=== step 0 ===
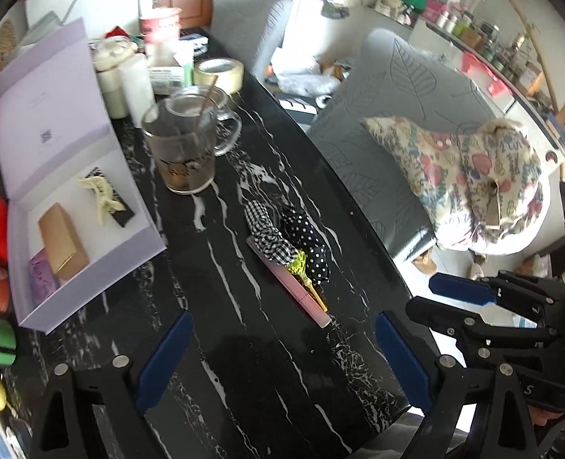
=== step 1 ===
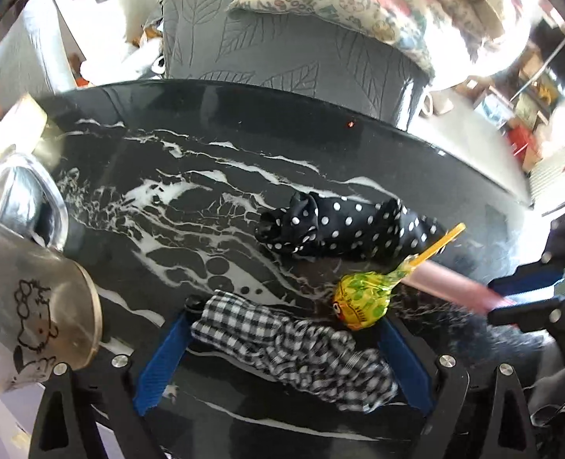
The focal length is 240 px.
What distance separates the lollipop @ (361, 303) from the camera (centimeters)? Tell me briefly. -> 9.9 cm or so.
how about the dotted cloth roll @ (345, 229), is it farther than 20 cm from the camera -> No
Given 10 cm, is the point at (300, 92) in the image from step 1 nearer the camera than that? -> No
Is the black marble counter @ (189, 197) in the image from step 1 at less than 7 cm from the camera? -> No
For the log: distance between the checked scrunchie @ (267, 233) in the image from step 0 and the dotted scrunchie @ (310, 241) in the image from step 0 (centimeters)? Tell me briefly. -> Looks like 5.2 cm.
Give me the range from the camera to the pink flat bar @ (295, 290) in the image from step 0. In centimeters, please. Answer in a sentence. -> That's 25.4 cm.
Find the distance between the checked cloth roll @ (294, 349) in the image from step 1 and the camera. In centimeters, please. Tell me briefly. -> Roughly 9.1 cm.
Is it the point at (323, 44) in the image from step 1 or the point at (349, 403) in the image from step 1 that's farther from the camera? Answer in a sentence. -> The point at (323, 44) in the image from step 1 lies farther out.
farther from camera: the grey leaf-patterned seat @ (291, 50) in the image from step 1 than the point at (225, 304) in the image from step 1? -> Yes
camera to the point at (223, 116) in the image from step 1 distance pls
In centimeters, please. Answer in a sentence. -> The depth is 15.3 cm.
